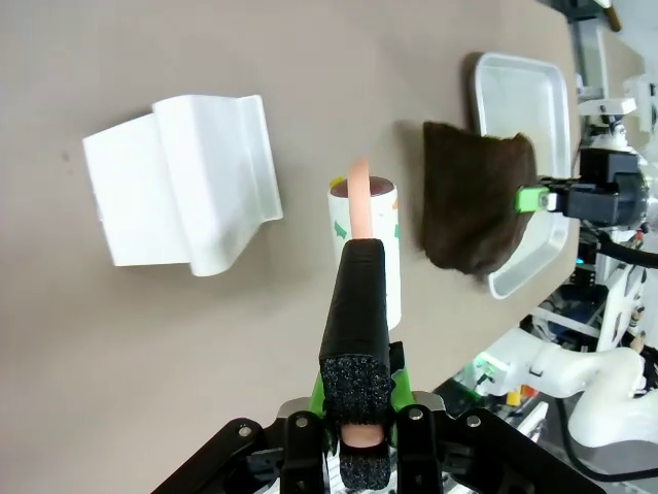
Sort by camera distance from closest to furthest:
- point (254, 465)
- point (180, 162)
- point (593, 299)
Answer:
point (254, 465) < point (180, 162) < point (593, 299)

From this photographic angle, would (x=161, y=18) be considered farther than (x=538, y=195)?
No

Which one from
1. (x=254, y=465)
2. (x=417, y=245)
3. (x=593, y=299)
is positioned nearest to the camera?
(x=254, y=465)

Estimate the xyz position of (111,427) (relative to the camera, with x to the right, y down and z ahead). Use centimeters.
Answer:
(-20.4, 16.8, 28.1)

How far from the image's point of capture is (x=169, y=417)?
31.2 centimetres

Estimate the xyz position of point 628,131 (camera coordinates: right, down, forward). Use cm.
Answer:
(154.9, -60.4, 142.8)

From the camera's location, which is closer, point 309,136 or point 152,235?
point 152,235

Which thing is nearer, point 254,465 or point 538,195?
point 254,465

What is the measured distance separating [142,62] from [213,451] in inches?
10.87

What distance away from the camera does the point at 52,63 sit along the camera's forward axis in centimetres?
20.1

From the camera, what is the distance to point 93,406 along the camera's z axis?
26.9 centimetres

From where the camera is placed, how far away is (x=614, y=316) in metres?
1.60

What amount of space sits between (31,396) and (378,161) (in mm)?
410

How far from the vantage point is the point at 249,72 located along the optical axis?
0.29m

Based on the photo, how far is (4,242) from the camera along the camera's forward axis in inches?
8.21

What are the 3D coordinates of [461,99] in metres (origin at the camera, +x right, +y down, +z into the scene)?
(0.170, -0.189, 0.435)

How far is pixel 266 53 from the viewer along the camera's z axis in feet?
0.97

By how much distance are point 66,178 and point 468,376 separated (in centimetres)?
87.4

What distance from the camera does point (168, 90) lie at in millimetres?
259

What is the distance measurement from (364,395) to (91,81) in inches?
11.03

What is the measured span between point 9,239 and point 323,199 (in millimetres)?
282

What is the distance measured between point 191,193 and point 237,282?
136 millimetres

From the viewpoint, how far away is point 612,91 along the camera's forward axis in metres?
1.27
